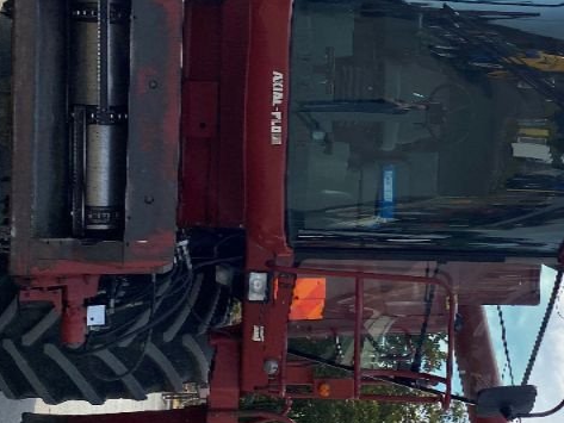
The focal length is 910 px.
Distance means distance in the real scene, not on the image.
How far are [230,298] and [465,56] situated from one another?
2208 millimetres

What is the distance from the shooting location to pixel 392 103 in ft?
15.6

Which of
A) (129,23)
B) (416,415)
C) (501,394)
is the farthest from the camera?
(416,415)

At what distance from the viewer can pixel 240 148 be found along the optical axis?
538 centimetres

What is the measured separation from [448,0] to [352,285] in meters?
1.97

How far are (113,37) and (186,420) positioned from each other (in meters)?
2.56

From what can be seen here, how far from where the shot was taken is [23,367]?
5863 mm

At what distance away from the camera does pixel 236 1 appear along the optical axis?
5383 mm

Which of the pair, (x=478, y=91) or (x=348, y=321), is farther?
(x=348, y=321)

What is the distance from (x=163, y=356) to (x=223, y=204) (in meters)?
1.11

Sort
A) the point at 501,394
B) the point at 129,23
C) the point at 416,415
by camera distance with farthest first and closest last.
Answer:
the point at 416,415 > the point at 501,394 > the point at 129,23

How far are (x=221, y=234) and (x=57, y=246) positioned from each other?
4.43 feet

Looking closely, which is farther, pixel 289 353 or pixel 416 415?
pixel 416 415

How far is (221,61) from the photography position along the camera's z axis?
5.42m

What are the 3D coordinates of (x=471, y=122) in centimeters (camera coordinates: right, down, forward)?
(101, -48, 475)

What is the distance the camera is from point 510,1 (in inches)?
190

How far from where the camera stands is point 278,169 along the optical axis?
15.8 ft

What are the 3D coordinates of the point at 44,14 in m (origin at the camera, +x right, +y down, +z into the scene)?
(-1.18, -0.99, 4.55)

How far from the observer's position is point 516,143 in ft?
15.7

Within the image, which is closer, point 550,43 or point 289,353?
point 550,43

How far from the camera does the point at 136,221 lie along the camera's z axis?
4.68m

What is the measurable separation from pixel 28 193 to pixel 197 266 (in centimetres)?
145

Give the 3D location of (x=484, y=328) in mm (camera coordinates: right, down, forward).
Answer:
(1377, 790, 6137)
